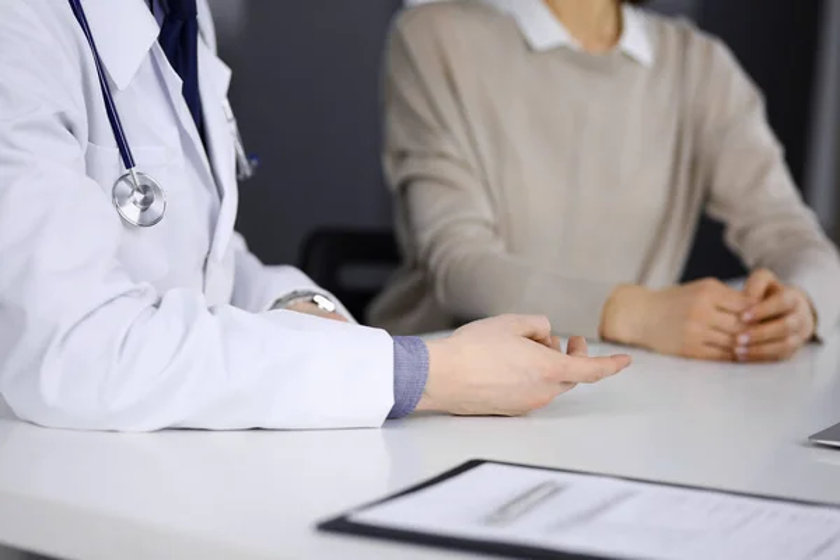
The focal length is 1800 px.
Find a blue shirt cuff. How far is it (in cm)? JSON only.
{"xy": [408, 374], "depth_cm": 152.6}
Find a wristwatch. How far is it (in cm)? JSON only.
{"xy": [305, 300], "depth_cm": 183.1}
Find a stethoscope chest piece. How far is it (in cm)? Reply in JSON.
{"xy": [139, 199], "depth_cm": 159.7}
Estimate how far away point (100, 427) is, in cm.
149.2
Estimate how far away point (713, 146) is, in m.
2.504
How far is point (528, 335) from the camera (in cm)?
161.4
